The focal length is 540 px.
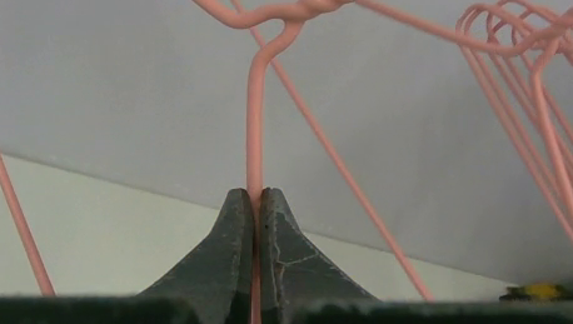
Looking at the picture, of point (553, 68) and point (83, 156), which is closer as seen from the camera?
point (553, 68)

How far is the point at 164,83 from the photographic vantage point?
564 millimetres

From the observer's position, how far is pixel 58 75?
0.561 metres

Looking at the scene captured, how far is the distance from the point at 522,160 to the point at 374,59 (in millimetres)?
227

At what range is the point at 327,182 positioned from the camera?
66.3 cm

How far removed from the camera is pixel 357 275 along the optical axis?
0.708m

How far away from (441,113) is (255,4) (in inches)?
9.15

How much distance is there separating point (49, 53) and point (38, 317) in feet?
1.873

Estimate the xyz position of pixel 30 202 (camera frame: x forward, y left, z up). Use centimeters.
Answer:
(61.3, 29.6, -4.6)

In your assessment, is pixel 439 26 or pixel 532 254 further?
pixel 532 254

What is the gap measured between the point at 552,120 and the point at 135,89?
0.447 metres

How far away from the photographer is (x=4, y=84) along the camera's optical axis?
57.1 centimetres

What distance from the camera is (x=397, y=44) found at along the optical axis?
0.526 meters

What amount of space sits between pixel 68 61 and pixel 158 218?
0.709 feet

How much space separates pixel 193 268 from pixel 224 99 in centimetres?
49.8

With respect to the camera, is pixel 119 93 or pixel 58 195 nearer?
pixel 119 93

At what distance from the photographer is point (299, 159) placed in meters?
0.637

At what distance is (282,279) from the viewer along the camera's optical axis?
86 mm

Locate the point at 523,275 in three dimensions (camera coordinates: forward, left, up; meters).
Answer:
(0.786, -0.335, -0.160)

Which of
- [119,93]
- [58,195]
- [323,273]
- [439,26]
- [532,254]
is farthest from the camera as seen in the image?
[532,254]

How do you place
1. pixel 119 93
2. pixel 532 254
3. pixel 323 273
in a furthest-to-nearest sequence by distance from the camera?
pixel 532 254, pixel 119 93, pixel 323 273

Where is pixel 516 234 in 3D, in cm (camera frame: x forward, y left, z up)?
(72.5, -30.0, -9.4)

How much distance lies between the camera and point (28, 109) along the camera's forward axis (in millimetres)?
595
